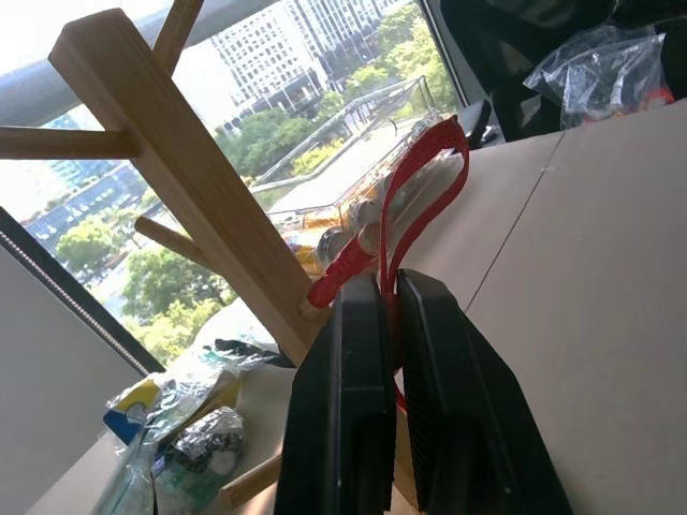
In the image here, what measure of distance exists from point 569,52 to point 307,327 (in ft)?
3.452

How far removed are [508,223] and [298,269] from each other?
1.011 ft

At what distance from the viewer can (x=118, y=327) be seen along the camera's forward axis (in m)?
0.767

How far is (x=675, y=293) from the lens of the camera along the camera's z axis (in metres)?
0.268

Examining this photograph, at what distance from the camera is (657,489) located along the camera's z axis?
191 mm

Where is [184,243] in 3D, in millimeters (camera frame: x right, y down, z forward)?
(-79, -9, 215)

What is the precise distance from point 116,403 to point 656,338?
53.4 cm

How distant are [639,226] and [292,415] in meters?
0.368

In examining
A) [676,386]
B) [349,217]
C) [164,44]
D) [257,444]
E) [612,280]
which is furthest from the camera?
[349,217]

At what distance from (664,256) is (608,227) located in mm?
60

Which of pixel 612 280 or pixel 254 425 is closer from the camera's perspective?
pixel 612 280

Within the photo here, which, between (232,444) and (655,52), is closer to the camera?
(232,444)

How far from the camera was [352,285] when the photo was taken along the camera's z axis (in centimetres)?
8.9

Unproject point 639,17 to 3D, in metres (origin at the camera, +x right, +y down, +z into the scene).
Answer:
(0.655, -0.530, 0.904)

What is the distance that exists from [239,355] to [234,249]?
31.8cm

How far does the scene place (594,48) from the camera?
36.18 inches

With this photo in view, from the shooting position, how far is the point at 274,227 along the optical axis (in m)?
0.185

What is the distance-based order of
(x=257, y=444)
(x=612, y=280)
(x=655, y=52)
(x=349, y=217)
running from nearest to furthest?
(x=612, y=280), (x=257, y=444), (x=349, y=217), (x=655, y=52)

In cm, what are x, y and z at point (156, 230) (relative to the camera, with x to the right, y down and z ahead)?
(-9.4, -1.6, 21.7)

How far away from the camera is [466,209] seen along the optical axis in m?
0.492

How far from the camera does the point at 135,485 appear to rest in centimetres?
34.7

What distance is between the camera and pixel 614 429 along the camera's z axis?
0.720 ft

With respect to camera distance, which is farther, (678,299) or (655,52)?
(655,52)
